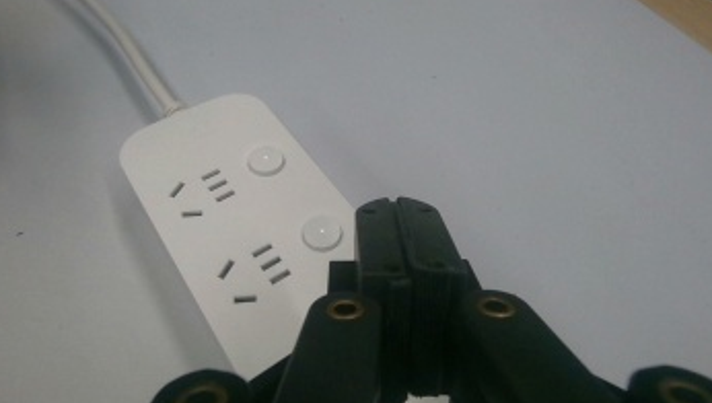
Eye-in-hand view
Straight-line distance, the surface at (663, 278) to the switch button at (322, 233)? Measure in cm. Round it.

16

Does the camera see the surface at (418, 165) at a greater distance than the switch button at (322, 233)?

yes

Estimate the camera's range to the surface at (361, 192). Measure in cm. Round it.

22

